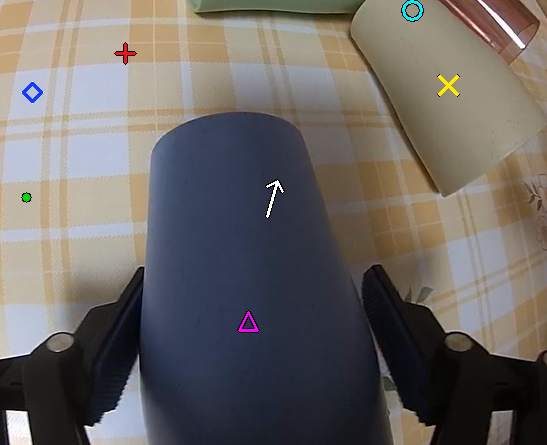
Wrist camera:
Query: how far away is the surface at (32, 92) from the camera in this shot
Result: About 12.7 cm.
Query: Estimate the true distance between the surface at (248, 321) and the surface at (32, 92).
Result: About 13.7 cm.
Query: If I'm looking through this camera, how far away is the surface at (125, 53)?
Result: About 14.6 cm.
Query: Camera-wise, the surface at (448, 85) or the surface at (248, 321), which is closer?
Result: The surface at (248, 321).
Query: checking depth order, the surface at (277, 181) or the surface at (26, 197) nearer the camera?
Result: The surface at (277, 181).
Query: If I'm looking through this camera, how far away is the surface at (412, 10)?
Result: About 14.7 cm.
